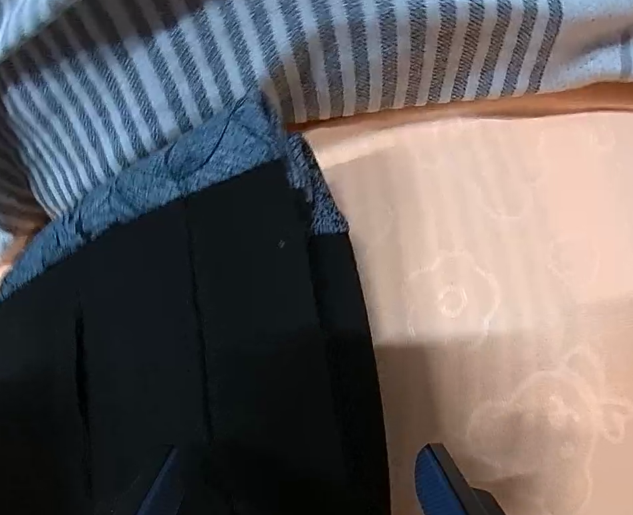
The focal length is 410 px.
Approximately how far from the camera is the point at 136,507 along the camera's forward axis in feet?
0.242

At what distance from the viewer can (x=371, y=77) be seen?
175 millimetres

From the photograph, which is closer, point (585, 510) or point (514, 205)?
point (585, 510)

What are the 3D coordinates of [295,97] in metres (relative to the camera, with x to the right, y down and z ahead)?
(-0.009, -0.077, 0.185)

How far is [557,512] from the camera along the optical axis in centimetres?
11.4

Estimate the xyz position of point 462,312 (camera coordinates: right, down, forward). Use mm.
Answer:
(59, 21, 160)

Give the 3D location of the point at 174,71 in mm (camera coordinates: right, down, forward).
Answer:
(-62, -88, 168)

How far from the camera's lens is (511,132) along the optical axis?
0.623 feet

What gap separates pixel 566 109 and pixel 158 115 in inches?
8.29

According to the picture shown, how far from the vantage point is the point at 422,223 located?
0.182 meters

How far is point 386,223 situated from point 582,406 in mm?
116

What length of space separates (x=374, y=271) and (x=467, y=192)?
59 millimetres

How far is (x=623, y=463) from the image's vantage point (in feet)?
0.372

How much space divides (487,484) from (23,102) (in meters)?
0.272

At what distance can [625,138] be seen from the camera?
17.3 centimetres

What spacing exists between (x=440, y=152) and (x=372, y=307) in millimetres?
87

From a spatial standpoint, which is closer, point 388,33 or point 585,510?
point 585,510

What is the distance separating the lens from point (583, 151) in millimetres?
176

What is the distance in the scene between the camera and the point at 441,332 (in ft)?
0.520

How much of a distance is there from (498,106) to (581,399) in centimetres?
15.0
